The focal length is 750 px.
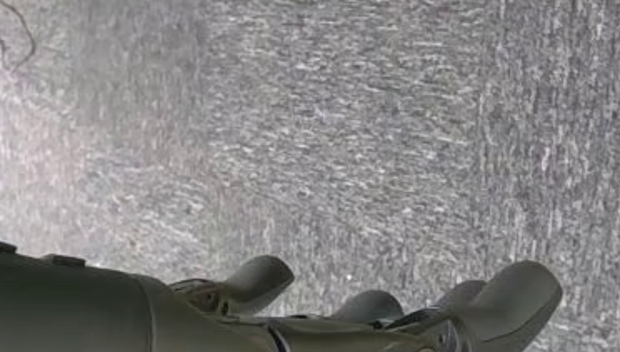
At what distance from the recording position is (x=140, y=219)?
2.659 feet

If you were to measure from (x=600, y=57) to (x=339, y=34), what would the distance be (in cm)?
20.7

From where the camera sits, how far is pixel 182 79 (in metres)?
0.713

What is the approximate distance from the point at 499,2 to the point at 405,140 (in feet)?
0.388

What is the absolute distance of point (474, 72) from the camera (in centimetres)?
47.9

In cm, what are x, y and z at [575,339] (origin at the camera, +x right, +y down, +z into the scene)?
(16.5, 10.2, 45.0)

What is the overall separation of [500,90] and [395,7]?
0.102 metres

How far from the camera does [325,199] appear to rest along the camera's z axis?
0.594 m

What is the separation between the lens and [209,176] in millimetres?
706

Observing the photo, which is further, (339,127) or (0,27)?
(0,27)

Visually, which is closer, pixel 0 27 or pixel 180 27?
pixel 180 27

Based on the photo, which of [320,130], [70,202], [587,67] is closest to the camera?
[587,67]

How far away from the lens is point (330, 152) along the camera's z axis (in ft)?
1.912

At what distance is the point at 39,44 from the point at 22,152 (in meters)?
0.159

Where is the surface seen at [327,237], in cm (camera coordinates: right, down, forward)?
(1.5, 5.0, 59.8)

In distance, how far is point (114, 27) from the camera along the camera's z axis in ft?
2.600

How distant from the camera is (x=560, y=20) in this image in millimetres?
430

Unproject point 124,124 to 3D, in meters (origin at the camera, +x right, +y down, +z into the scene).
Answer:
(-0.195, -0.054, 0.806)

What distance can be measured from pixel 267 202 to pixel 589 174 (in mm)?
297

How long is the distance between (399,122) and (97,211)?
47.4 centimetres

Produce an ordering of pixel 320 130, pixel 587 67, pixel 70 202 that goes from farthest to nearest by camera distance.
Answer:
pixel 70 202 > pixel 320 130 > pixel 587 67

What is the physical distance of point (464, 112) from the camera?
19.23 inches
